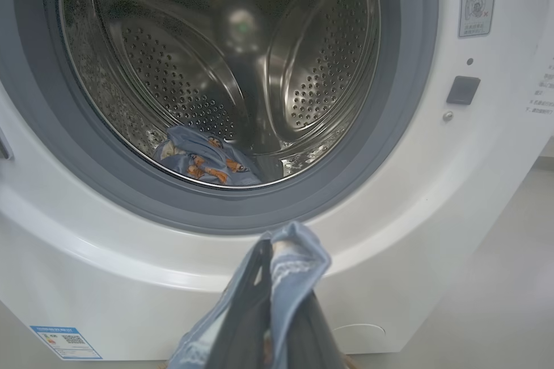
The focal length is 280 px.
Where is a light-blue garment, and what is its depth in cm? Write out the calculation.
Position in the image: (193, 153)
Edge pixels: (160, 143), (255, 172)
Apparent span = √((255 - 160)² + (172 - 143)²) = 99 px
Real span ≈ 16.8 cm
Depth = focal length × real span / apparent span = 280 × 16.8 / 99 = 47.5 cm
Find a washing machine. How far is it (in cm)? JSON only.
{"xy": [387, 101], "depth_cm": 22.7}
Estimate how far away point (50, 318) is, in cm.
35.5
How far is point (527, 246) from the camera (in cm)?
75.1
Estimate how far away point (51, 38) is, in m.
0.22
